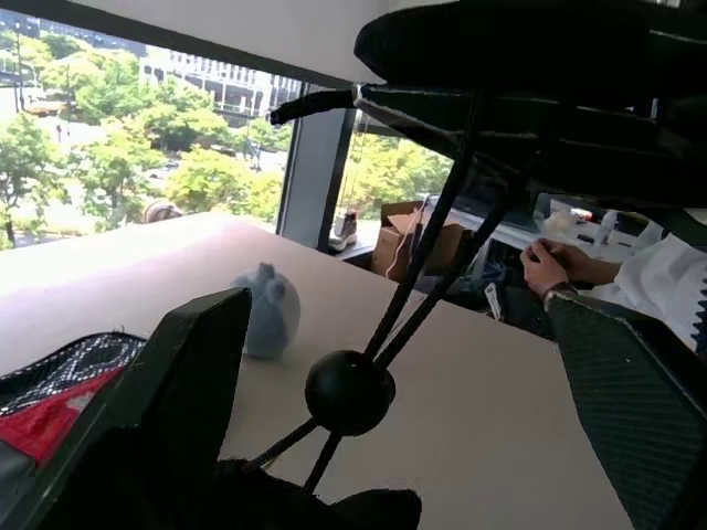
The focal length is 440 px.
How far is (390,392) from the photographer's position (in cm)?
11.4

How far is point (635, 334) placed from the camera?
0.074 m

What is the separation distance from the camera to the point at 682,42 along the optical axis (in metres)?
0.081

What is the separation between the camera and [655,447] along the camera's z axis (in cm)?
6.5

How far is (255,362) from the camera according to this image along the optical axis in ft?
1.225

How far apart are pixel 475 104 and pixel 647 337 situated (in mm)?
59

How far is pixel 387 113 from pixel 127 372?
3.19 inches

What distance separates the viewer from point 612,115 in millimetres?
92

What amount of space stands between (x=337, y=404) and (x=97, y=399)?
5.7cm

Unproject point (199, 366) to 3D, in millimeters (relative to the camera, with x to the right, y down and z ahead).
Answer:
(-25, 16, 71)

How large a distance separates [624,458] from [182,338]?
76 mm

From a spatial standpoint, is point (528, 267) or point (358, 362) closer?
point (358, 362)

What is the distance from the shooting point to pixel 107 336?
332 millimetres

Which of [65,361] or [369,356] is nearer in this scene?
[369,356]

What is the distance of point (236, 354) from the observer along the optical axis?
0.091 meters

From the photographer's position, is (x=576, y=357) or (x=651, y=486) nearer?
(x=651, y=486)

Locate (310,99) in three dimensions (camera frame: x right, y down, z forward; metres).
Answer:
(-0.012, -0.045, 0.116)

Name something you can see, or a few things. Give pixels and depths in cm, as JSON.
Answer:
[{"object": "round black bead", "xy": [348, 393], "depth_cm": 10.6}]
